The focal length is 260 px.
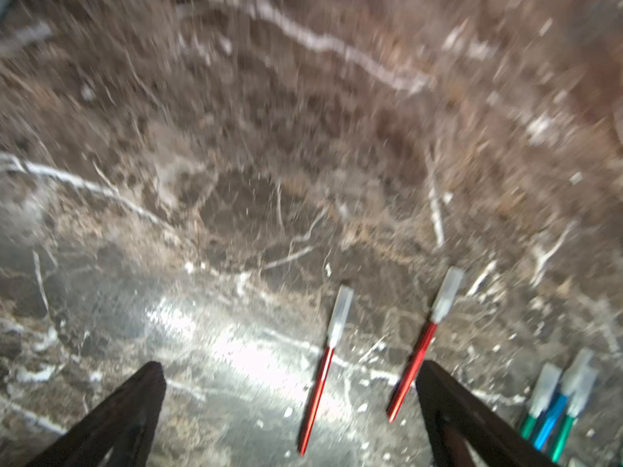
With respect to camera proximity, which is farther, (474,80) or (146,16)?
(474,80)

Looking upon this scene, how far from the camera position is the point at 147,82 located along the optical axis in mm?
182

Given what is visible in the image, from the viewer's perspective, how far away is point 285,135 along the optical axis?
0.210m

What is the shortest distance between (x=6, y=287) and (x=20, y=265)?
0.018 m

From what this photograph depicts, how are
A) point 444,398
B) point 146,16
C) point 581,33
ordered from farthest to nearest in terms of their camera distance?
point 581,33
point 146,16
point 444,398

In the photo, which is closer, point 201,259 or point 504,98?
point 201,259

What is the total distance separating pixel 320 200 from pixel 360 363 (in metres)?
0.143

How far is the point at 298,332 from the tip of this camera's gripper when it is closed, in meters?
0.136

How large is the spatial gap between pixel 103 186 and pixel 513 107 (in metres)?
0.359

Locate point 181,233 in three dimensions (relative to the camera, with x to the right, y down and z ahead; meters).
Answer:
(-0.102, 0.000, 0.197)

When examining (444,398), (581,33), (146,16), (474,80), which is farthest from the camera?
(581,33)

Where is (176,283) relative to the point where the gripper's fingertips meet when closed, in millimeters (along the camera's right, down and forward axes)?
(-99, -11, 104)

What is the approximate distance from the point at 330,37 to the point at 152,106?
0.490ft

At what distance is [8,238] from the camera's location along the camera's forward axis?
0.169 m

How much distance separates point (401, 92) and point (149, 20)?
205mm

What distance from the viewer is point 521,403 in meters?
0.293

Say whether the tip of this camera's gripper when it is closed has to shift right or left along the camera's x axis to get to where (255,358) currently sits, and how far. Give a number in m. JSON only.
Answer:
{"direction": "left", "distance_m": 0.040}

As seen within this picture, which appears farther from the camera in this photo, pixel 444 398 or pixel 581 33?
pixel 581 33

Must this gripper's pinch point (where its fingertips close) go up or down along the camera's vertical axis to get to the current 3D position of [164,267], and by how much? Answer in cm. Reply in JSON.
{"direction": "up", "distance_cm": 2.3}

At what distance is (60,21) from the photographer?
0.165 metres

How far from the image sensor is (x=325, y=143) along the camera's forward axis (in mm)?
219

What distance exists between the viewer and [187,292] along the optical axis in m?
0.202

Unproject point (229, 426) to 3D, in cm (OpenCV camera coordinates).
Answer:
(-7.1, 15.4, 22.1)

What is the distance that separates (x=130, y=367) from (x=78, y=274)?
0.258 ft

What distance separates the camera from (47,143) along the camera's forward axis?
0.169 metres

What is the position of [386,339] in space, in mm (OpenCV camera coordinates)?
(67, 90, 249)

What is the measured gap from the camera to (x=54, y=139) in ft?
0.558
